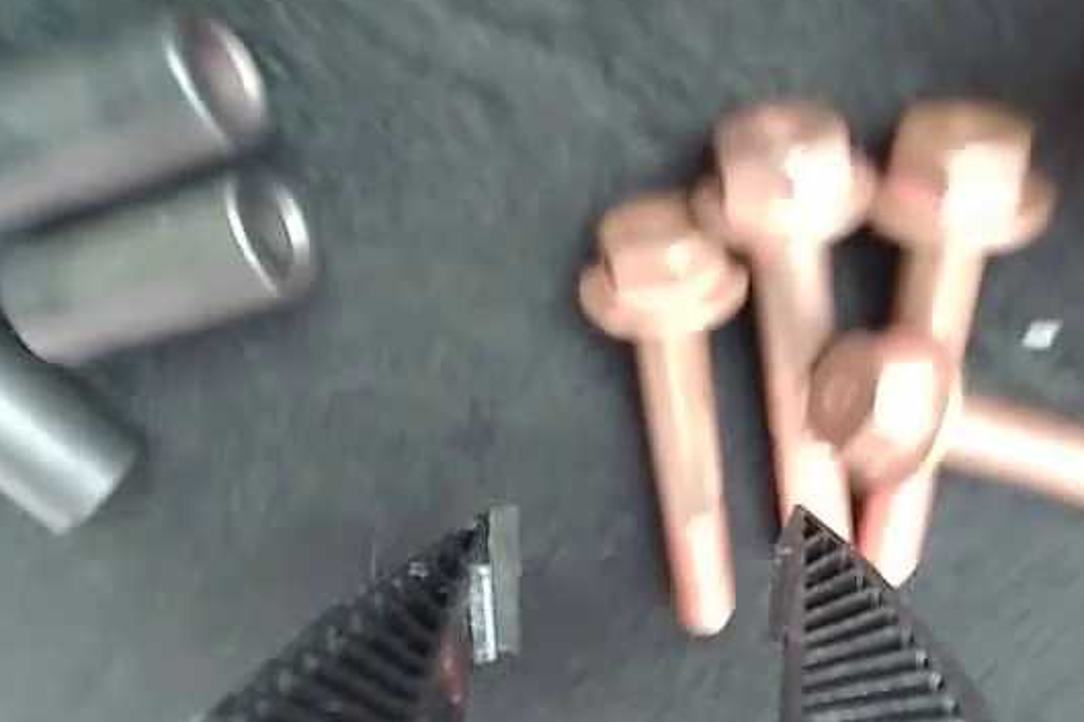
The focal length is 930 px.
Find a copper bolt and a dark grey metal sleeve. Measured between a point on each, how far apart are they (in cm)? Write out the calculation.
Copper bolt: pixel (660, 286), depth ≈ 12.7 cm
Dark grey metal sleeve: pixel (197, 259), depth ≈ 13.0 cm
Gap in the image plane ≈ 6.4 cm
Depth gap = 13.0 - 12.7 = 0.3 cm
Distance = sqrt(gap in the image plane^2 + depth gap^2) = sqrt(6.4^2 + 0.3^2) = 6.4 cm
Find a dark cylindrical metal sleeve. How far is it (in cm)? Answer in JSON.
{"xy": [27, 429], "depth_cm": 15.0}
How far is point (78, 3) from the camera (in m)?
0.128
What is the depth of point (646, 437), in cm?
14.9
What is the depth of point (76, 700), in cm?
19.9
